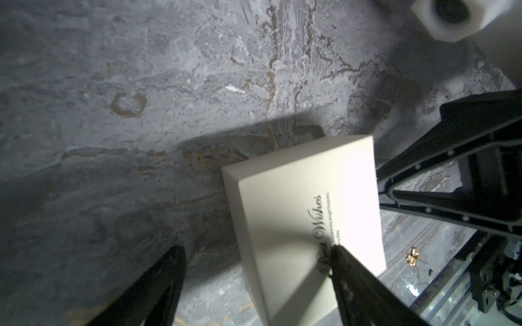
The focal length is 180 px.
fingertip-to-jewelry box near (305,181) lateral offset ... right 2 cm
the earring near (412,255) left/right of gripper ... right
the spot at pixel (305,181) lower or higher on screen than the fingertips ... higher
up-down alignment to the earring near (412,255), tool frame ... down 7 cm
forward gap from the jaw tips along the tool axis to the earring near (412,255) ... 5 cm
